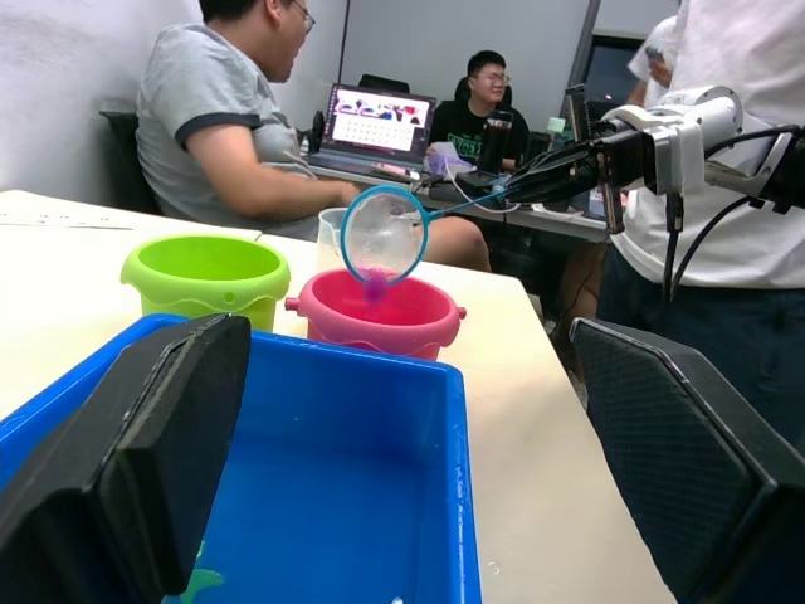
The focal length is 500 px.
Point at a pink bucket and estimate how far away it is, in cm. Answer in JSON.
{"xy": [390, 327], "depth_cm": 32.6}
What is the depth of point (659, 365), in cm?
7.2
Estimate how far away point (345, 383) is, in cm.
31.1
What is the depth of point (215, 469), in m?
0.078
